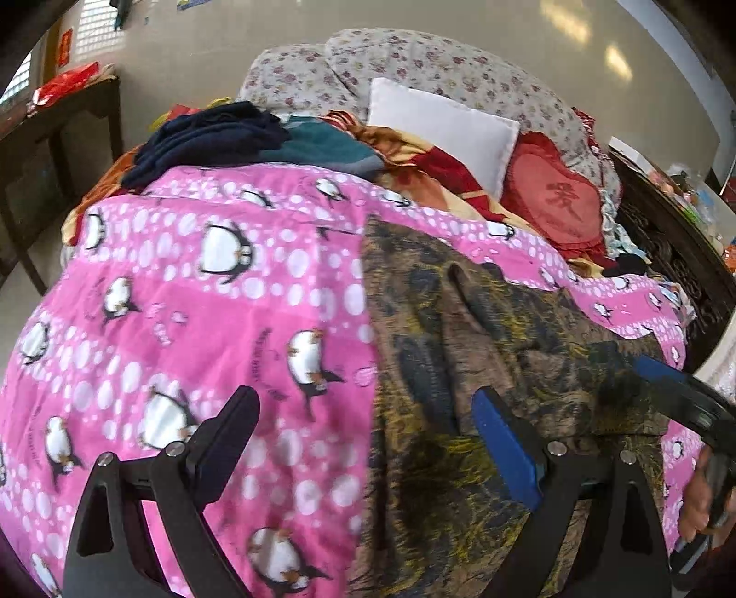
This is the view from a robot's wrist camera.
> Find the pink penguin quilt and give the pixel.
(207,312)
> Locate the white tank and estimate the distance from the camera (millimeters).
I can't see the white tank here.
> Find a dark floral garment and give the pixel.
(465,368)
> camera to the white pillow distance pls
No need to be exact.
Around 556 millimetres.
